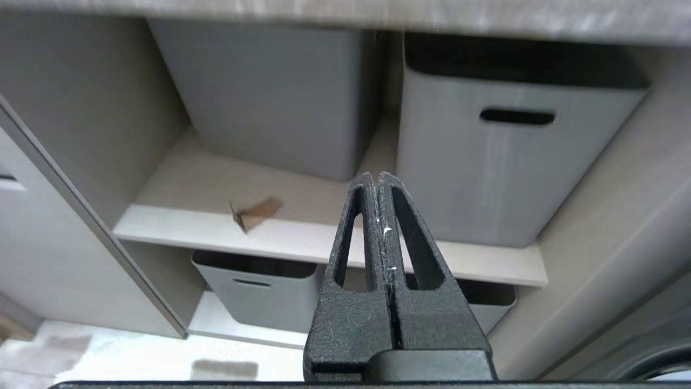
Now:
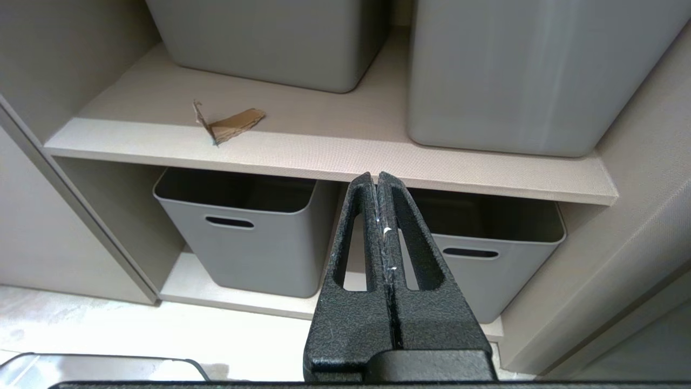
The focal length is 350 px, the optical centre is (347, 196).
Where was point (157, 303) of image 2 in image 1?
[185, 337]
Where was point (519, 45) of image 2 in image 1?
[468, 184]
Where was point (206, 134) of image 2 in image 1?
[235, 222]
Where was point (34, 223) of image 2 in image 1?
[93, 281]
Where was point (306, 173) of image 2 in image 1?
[314, 258]
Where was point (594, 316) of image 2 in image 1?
[540, 360]
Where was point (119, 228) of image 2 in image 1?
[159, 282]
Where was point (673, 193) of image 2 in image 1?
[579, 287]
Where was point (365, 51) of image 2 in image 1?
[360, 149]
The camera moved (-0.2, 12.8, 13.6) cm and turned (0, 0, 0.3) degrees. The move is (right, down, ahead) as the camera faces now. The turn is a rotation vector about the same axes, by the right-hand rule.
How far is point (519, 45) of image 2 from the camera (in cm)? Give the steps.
In image 1: (468, 184)
Lens distortion: small
With the camera's turn undone = (468, 184) rotated by (0, 0, -0.3) degrees = (468, 183)
Disparity in y = 183 − 45 = 138 px
Pixels from centre = 183 − 196 = -13 px
Depth = (focal length × move down − pixels from centre × move ahead) ÷ disparity = (350 × 12.8 − (-13) × 13.6) ÷ 138 = (4480 − (-176.8)) ÷ 138 = 4656.8 ÷ 138 = 33.7 cm
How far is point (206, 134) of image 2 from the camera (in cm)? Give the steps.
In image 1: (235, 222)
Lens distortion: small
With the camera's turn undone = (235, 222) rotated by (0, 0, -0.3) degrees = (235, 223)
Disparity in y = 223 − 134 = 89 px
Pixels from centre = 223 − 196 = 27 px
Depth = (focal length × move down − pixels from centre × move ahead) ÷ disparity = (350 × 12.8 − 27 × 13.6) ÷ 89 = (4480 − 367.2) ÷ 89 = 4112.8 ÷ 89 = 46.2 cm
